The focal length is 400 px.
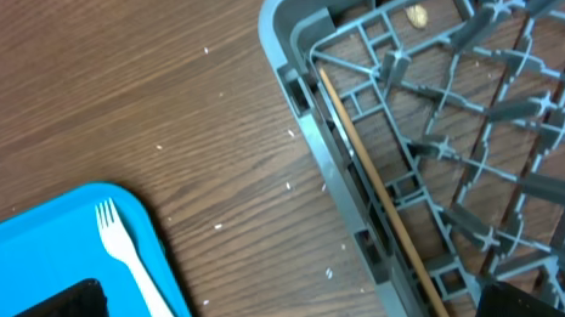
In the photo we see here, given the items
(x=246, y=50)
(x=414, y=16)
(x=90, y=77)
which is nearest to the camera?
(x=414, y=16)

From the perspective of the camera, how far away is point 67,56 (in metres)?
0.354

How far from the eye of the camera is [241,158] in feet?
1.059

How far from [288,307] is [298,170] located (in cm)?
11.2

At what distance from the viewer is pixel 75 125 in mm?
354

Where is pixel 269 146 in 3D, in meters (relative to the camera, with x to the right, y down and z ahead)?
(-0.010, -0.010, 0.317)

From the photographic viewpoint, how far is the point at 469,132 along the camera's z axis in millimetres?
282

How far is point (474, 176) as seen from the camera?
0.274 metres

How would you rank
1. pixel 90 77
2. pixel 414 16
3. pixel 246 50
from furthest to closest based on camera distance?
pixel 90 77 → pixel 246 50 → pixel 414 16

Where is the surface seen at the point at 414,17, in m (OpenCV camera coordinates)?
(0.096, -0.102, 0.280)

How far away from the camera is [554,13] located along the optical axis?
0.260m

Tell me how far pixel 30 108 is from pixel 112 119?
3.32 inches

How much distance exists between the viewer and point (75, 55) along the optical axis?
35.2 centimetres

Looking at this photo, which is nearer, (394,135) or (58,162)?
(394,135)

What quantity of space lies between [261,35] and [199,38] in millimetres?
135

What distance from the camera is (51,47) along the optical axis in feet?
1.171

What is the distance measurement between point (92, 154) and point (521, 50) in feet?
1.150

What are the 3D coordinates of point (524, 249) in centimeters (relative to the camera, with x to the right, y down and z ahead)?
(17.1, 6.5, 27.3)

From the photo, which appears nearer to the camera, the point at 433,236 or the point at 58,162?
the point at 433,236

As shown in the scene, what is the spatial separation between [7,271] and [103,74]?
0.678 feet

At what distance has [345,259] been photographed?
0.307 metres

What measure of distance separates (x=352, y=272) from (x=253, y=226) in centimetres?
8.7

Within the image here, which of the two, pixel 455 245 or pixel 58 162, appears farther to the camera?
pixel 58 162
